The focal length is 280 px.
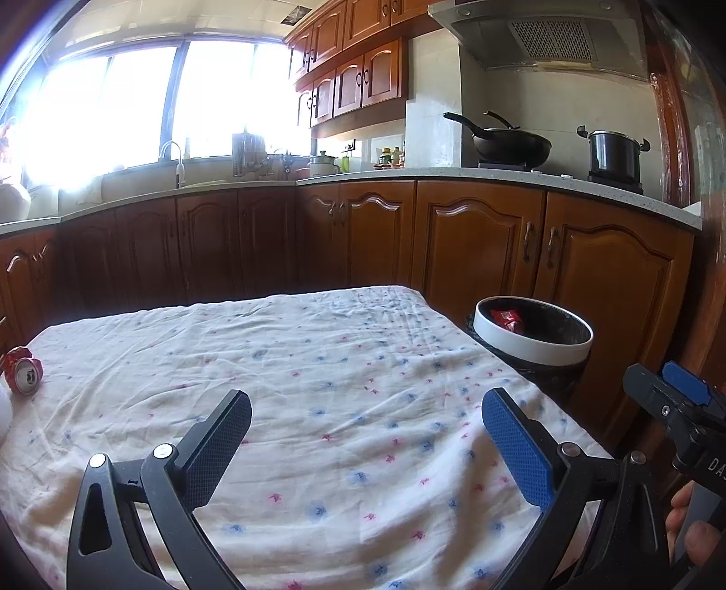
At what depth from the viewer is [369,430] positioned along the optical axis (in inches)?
8.70

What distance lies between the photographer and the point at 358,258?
1233 millimetres

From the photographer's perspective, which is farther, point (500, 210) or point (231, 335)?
point (500, 210)

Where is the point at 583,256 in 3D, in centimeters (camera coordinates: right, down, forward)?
(55.5, -14.0, 55.9)

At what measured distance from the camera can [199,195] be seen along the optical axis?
116.8cm

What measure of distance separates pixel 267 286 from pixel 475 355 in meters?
1.48

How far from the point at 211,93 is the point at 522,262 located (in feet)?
7.71

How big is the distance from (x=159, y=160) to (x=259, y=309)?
1785mm

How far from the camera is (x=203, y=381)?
263 mm

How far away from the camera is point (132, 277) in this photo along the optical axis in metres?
1.03

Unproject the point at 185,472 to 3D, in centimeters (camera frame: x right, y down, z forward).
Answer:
(-5.1, 4.5, 5.6)

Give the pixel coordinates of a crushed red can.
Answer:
(22, 375)

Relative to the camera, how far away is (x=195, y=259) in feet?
4.12

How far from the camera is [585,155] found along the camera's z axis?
781 millimetres

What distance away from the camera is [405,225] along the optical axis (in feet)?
3.23

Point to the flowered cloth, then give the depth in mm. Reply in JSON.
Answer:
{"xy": [326, 390], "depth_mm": 270}

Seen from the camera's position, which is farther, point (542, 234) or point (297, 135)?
point (297, 135)

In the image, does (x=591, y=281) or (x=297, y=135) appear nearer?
(x=591, y=281)

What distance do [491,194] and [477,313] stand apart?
503 millimetres
